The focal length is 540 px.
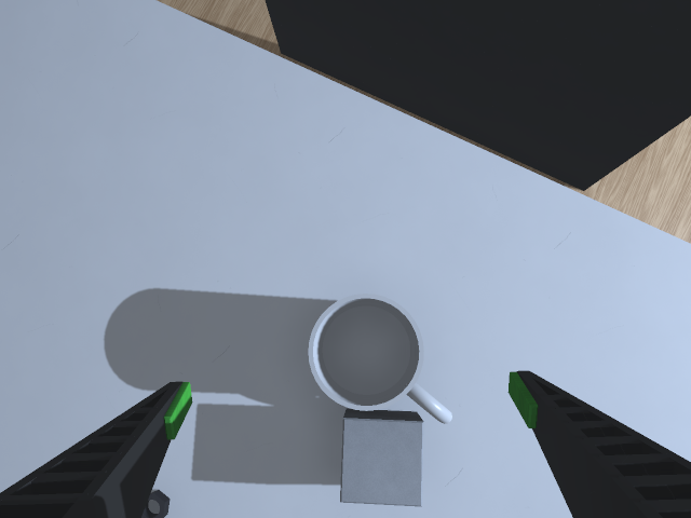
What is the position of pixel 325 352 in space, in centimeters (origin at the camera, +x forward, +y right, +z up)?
(41.3, -1.5, -7.1)

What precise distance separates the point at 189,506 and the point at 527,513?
0.818 feet

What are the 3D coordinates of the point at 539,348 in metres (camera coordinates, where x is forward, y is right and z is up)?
(0.410, 0.147, -0.068)

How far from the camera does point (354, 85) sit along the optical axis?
1.220 metres

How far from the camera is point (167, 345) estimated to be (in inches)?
16.63

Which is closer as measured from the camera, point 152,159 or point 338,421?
point 338,421

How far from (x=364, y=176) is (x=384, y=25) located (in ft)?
1.987

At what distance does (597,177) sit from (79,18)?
0.959 m

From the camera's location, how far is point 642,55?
71.4cm

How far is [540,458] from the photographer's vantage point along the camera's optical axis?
39.8cm

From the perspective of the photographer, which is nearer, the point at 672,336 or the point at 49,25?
the point at 672,336

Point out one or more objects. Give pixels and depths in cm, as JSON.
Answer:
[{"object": "mug", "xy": [370, 355], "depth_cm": 41.1}, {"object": "nut", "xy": [162, 503], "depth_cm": 39.5}, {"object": "block", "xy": [382, 458], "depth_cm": 35.2}]

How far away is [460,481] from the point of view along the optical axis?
398 mm

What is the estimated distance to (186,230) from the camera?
436mm

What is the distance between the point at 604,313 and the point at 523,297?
0.062 m

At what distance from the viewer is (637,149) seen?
3.029 ft

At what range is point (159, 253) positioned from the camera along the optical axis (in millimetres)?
434

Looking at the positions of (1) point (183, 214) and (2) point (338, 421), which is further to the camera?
(1) point (183, 214)
